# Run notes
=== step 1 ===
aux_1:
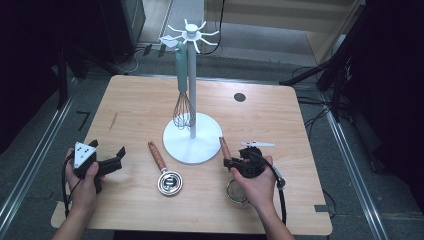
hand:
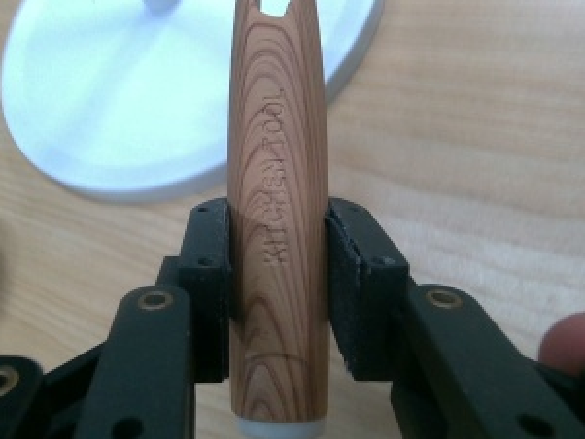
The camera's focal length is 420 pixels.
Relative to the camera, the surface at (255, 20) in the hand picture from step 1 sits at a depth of 0.10 m.
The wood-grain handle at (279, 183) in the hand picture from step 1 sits 0.09 m from the camera.
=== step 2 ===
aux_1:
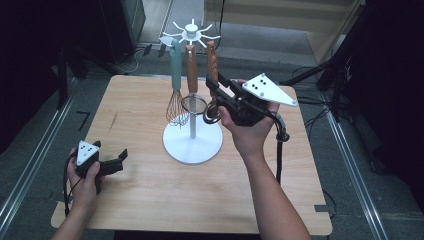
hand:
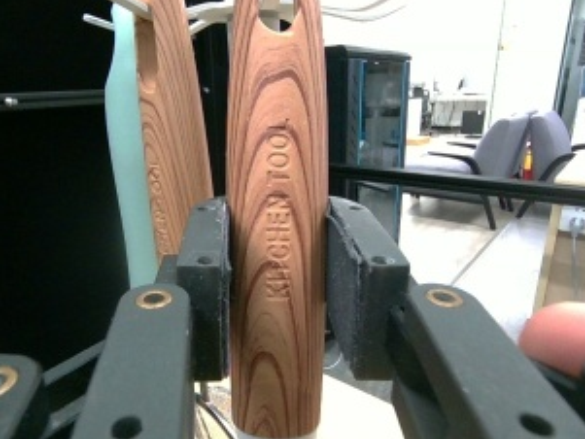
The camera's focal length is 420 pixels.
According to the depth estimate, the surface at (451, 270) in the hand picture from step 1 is 0.14 m from the camera.
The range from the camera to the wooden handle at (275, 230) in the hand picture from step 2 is 0.10 m.
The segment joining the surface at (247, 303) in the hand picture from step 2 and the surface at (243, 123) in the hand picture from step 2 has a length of 0.04 m.
